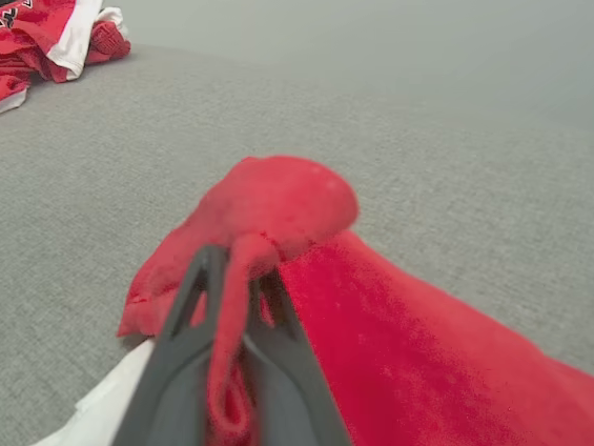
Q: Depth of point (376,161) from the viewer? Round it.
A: 0.29 m
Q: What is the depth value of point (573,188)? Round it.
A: 0.27 m
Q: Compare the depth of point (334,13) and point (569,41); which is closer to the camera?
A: Point (569,41)
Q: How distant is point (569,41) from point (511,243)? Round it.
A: 0.46 m
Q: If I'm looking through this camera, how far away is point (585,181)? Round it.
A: 0.28 m
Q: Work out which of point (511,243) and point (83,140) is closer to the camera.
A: Point (511,243)
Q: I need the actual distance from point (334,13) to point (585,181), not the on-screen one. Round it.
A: 0.53 m
